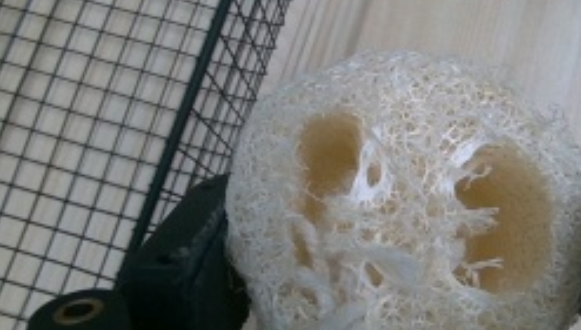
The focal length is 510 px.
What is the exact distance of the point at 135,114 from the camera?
243mm

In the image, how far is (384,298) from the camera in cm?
7.5

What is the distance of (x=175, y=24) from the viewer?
0.250 meters

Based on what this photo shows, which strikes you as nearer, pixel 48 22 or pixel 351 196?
pixel 351 196

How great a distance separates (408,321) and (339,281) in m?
0.012

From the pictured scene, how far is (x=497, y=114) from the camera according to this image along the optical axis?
8.0 cm

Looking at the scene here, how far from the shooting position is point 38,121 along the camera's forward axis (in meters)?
0.248

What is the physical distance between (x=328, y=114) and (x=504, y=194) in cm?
3.2

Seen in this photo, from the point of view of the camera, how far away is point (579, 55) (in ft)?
0.733

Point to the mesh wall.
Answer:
[217,78]

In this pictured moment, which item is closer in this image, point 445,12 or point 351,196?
point 351,196

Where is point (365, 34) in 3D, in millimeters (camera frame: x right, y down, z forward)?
(36, -61, 238)

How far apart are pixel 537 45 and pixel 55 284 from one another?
24.0cm

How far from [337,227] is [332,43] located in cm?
17.3

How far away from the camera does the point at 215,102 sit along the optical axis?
240mm

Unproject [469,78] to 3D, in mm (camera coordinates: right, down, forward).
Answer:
(30, -14, 82)

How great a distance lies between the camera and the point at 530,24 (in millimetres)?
229

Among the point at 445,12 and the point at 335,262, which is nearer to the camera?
the point at 335,262
